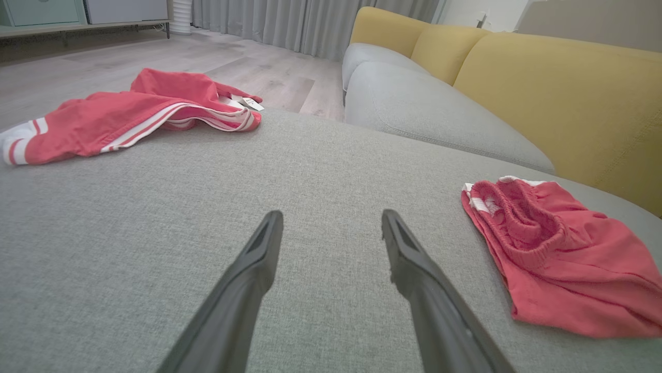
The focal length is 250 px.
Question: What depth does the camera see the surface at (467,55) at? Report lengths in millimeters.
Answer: Its depth is about 1464 millimeters.

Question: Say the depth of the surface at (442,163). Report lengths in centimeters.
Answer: Around 37.1 centimeters.

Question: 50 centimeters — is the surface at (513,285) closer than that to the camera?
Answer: Yep

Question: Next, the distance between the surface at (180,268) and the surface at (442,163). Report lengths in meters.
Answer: It comes to 0.348 meters.

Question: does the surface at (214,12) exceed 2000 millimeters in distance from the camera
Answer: Yep

